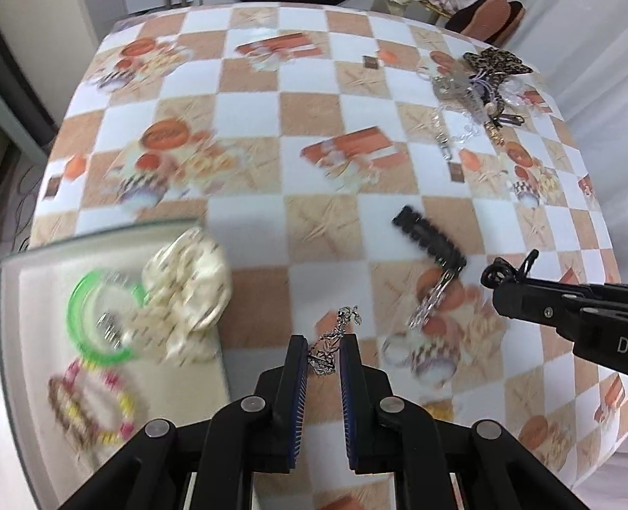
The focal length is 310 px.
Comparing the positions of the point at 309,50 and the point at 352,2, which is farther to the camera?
the point at 352,2

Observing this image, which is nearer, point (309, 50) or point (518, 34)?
point (309, 50)

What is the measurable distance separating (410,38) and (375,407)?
0.487m

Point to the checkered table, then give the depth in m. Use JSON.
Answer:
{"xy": [321, 121], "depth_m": 0.299}

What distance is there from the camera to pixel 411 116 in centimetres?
32.3

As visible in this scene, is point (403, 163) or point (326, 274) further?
point (403, 163)

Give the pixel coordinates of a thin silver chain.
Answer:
[333, 338]

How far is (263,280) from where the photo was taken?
0.245 m

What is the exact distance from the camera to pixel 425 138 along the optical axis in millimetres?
317

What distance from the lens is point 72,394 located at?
0.179 meters

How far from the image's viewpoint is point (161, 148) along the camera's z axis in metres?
0.264

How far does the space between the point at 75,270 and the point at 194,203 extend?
0.411ft

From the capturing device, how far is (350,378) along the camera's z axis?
3.57 inches

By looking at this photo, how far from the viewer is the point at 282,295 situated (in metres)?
0.243

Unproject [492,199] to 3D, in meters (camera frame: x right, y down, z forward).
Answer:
(0.201, -0.065, 0.309)

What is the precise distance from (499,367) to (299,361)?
252 mm

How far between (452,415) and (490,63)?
48.9cm

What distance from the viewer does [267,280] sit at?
0.245 metres

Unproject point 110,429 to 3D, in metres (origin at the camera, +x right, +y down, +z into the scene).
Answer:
(-0.163, 0.136, 0.180)

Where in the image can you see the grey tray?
[12, 282]
